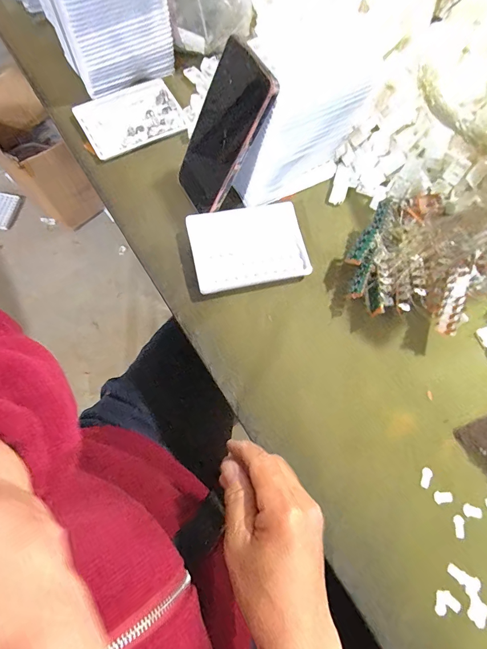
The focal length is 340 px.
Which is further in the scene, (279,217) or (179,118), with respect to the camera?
(179,118)

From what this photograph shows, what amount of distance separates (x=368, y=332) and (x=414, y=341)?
5.3 cm

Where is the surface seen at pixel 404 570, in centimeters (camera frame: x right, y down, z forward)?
(15.1, 23.0, 32.2)

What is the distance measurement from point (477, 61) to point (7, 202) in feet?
4.21

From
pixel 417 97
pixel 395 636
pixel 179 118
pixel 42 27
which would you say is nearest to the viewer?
pixel 395 636

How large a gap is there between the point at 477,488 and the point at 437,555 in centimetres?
7.6

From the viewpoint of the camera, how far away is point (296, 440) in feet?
1.14

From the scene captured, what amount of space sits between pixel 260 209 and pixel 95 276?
33.87 inches

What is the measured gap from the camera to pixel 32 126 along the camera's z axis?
3.492 feet

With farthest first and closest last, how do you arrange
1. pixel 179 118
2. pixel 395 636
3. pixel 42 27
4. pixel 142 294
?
pixel 142 294 > pixel 42 27 > pixel 179 118 > pixel 395 636

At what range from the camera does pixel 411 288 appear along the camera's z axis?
15.17 inches

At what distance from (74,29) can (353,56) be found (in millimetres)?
326

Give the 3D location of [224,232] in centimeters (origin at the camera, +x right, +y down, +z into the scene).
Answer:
(-2.1, -10.7, 39.9)

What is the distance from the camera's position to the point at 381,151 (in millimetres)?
435

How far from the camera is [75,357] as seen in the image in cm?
104.1

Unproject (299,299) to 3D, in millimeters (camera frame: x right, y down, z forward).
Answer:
(64, -29, 397)

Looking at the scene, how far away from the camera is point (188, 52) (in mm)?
487

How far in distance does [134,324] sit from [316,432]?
2.893 feet

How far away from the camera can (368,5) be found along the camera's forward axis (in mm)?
399

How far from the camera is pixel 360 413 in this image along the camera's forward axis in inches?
14.18

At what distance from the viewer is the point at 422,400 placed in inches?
14.44

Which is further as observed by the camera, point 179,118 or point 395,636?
point 179,118
